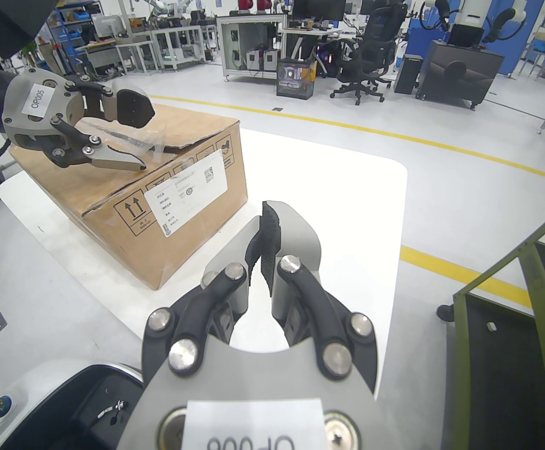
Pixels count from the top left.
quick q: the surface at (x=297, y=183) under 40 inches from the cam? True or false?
true
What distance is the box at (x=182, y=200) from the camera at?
approx. 10.8 inches
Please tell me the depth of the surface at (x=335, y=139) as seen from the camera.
approx. 75.5 inches
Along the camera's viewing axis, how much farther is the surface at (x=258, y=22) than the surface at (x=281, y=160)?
approx. 100.1 inches
